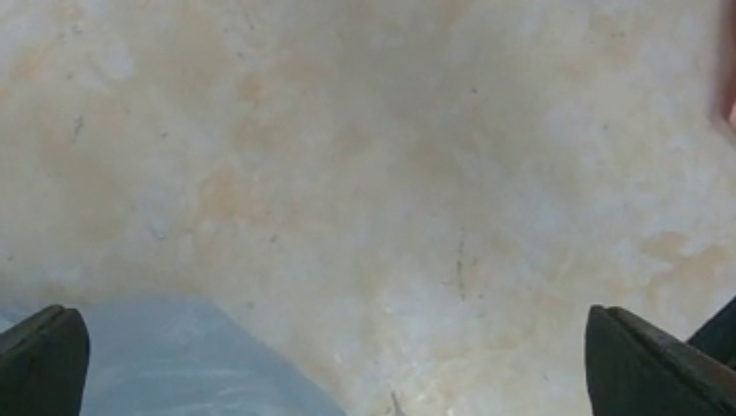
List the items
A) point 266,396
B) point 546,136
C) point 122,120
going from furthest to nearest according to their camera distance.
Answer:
point 546,136 > point 122,120 > point 266,396

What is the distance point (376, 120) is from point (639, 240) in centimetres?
14.3

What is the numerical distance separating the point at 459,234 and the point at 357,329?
0.064 meters

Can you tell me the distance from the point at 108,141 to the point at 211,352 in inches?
6.02

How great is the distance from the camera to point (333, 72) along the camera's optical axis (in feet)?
1.258

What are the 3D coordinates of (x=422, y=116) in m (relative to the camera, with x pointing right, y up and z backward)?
(0.024, 0.041, -0.395)

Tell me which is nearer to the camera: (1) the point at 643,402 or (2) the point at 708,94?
(1) the point at 643,402

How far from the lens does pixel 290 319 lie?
359 millimetres

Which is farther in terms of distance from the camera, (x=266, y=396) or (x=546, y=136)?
(x=546, y=136)

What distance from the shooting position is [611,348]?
0.452ft

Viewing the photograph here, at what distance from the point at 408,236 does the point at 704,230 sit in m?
0.160

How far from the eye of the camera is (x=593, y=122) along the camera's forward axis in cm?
42.8

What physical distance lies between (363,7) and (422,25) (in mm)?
29

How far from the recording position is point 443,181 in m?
0.394

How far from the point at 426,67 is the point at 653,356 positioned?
0.959ft

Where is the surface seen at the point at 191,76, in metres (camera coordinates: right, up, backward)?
(-0.073, 0.054, -0.360)

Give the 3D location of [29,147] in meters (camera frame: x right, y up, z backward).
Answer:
(-0.131, 0.023, -0.332)

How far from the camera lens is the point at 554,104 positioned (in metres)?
0.421

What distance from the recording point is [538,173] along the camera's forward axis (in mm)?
412

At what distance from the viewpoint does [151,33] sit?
357mm

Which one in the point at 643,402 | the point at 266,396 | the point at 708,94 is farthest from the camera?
the point at 708,94

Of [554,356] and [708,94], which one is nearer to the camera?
[554,356]

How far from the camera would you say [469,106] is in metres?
0.405
